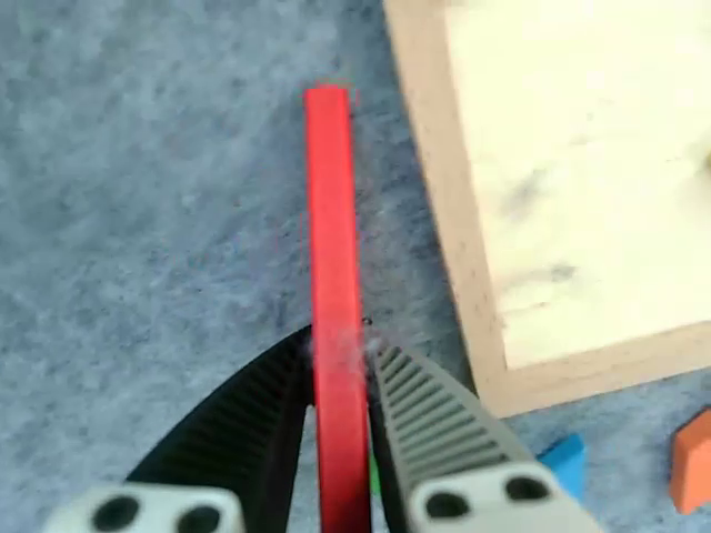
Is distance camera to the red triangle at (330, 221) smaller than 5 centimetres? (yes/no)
no
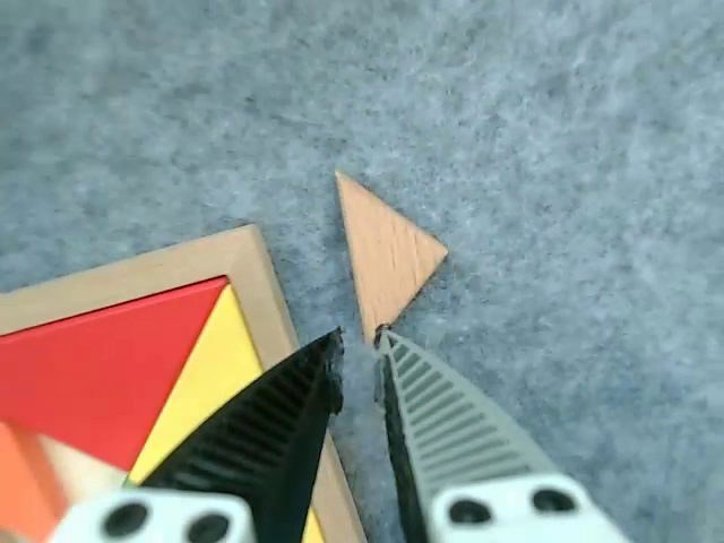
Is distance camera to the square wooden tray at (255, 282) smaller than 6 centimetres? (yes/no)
no
